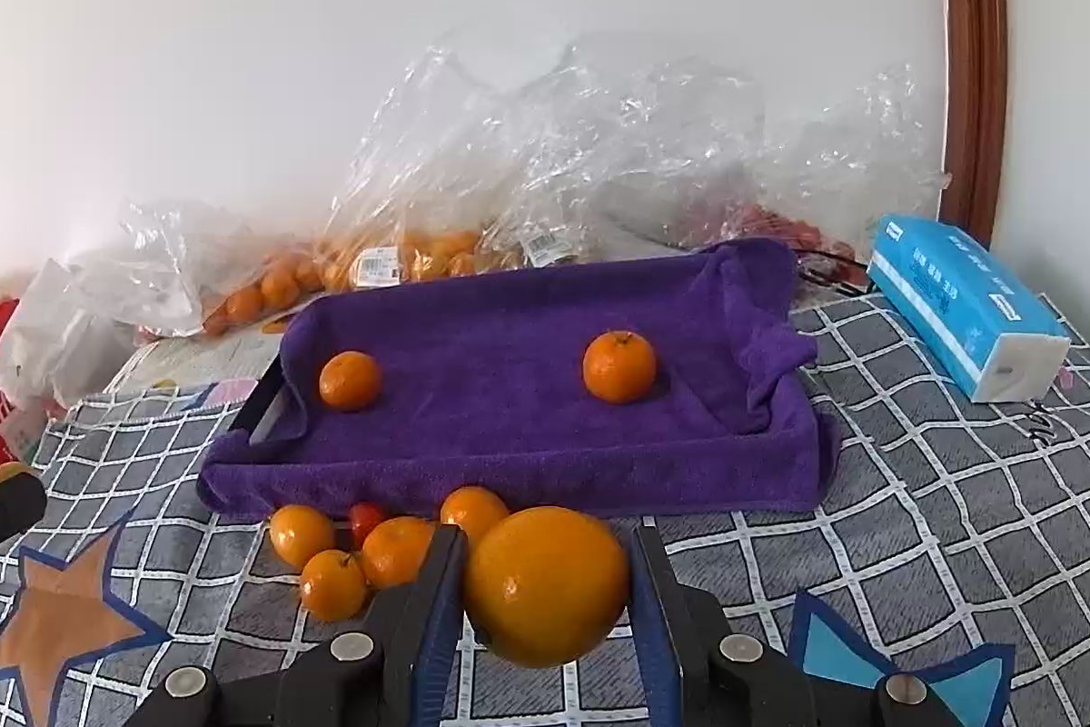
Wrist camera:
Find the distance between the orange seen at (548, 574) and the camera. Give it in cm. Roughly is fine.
about 10 centimetres
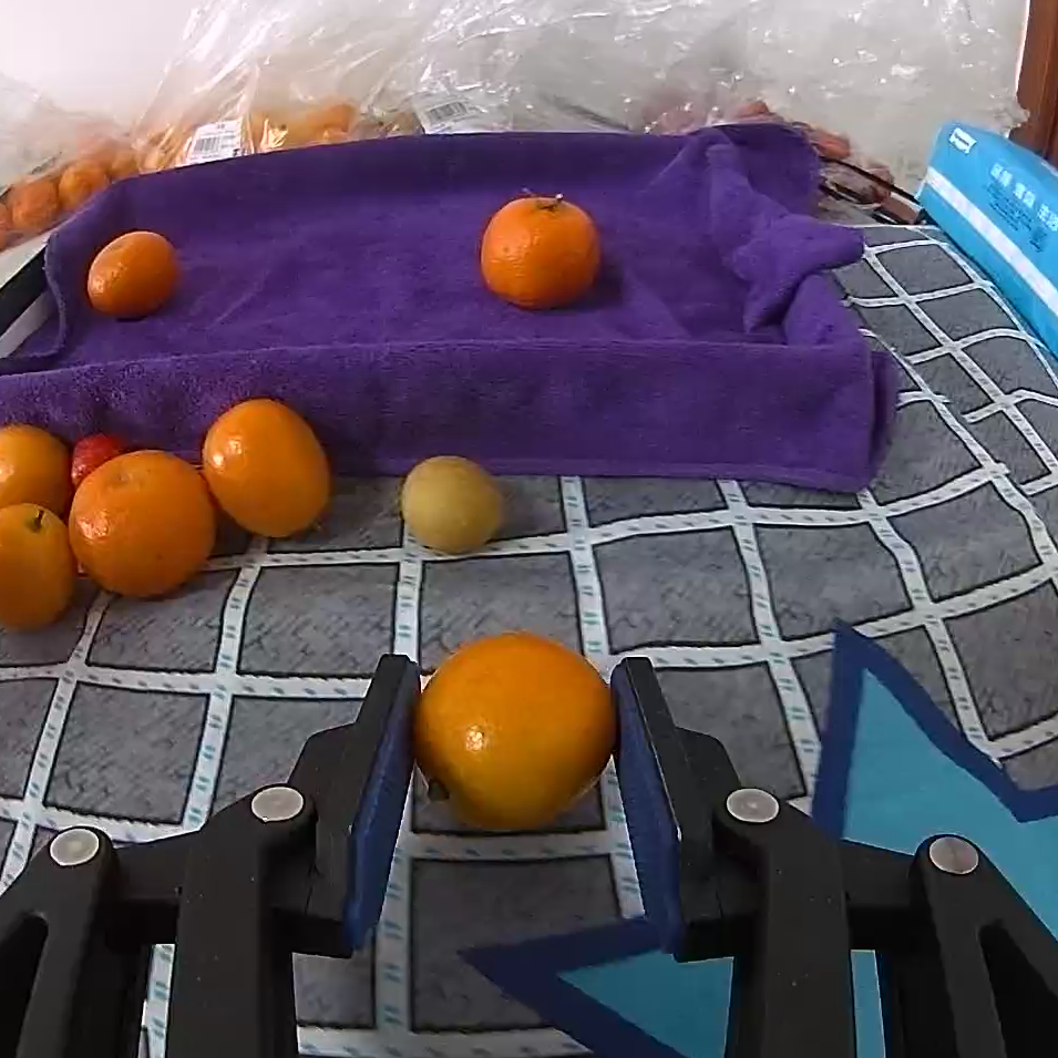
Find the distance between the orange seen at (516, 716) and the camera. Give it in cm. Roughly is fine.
about 10 centimetres
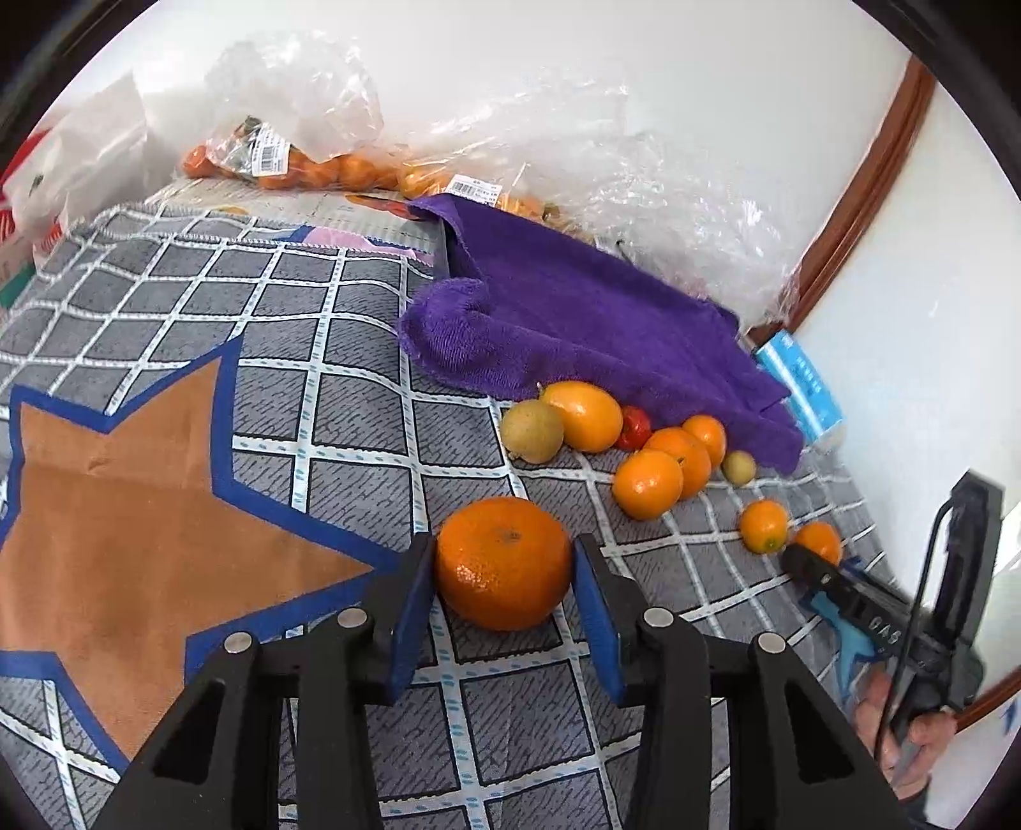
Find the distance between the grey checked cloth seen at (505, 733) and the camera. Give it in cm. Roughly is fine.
about 9 centimetres
